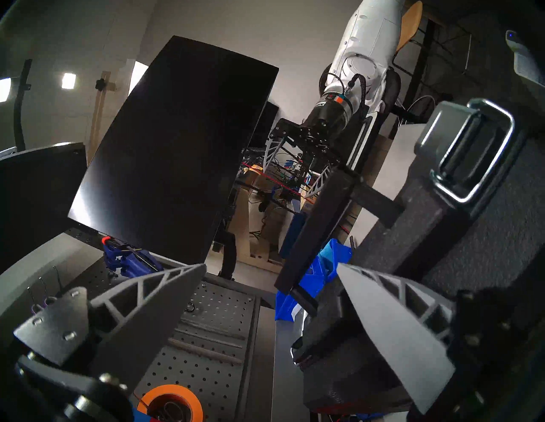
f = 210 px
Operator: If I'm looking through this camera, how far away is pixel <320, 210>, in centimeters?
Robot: Close to 15.4 cm.
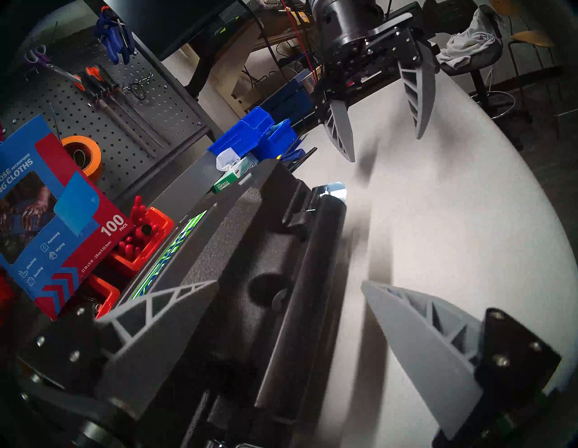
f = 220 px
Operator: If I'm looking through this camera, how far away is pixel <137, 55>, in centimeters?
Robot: Close to 54.6 cm.
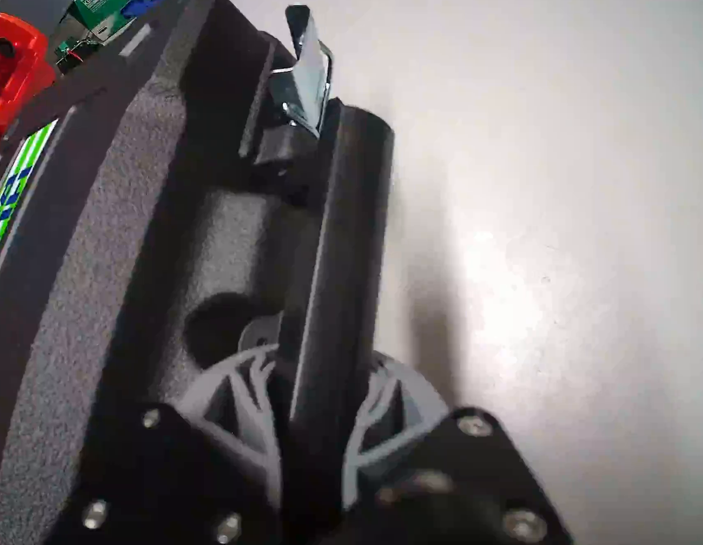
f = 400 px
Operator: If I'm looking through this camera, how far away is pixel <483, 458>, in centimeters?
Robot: Close to 7.5 cm.
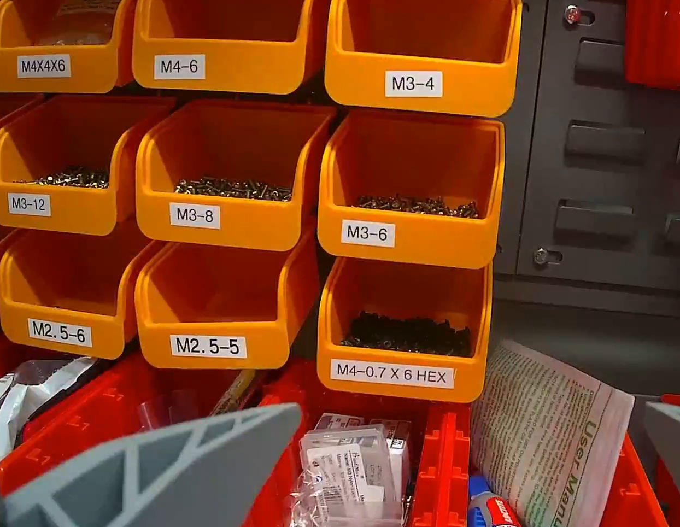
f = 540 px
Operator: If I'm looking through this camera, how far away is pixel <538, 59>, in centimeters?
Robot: Close to 30.2 cm.
